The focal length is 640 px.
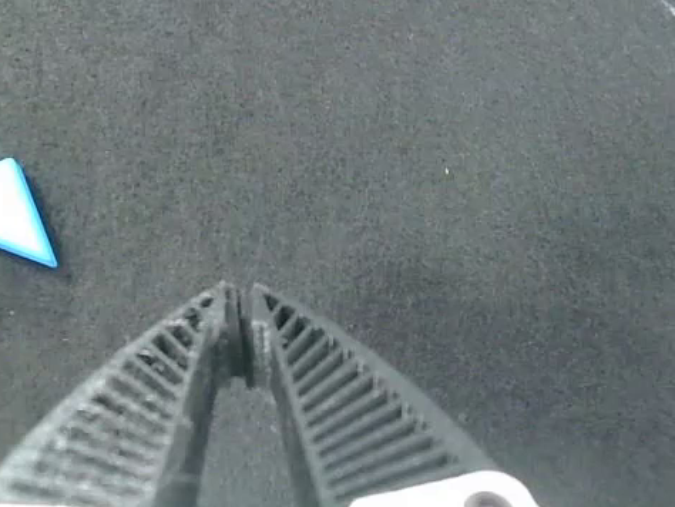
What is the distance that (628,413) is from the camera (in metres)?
0.190

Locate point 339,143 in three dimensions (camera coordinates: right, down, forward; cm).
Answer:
(0.1, -3.5, 20.2)

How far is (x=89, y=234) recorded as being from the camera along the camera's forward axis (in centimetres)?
18.3

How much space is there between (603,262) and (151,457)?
15.7 centimetres

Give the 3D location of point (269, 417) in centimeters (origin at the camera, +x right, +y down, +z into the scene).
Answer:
(-1.8, 4.4, 17.6)

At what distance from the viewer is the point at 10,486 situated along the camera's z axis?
0.267 ft

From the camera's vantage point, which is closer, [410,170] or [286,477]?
[286,477]

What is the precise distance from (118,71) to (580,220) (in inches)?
5.95

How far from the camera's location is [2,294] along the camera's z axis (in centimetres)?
17.5

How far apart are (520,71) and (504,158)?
3.3 centimetres

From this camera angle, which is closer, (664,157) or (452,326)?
(452,326)

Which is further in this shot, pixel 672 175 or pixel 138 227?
pixel 672 175

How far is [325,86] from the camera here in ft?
0.679

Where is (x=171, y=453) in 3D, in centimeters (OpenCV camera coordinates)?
(-2.3, 2.7, 8.9)

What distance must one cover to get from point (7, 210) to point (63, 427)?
10.6cm

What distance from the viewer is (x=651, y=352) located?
0.196 metres

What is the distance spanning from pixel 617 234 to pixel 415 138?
0.068 meters

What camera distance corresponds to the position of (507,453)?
18.2cm

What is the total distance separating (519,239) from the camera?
20.0 centimetres

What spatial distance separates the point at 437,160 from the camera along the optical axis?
20.5 centimetres

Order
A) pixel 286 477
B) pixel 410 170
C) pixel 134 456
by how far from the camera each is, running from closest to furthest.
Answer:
pixel 134 456, pixel 286 477, pixel 410 170

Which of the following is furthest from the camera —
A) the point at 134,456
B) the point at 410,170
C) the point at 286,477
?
the point at 410,170

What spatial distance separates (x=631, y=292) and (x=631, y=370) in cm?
2.3
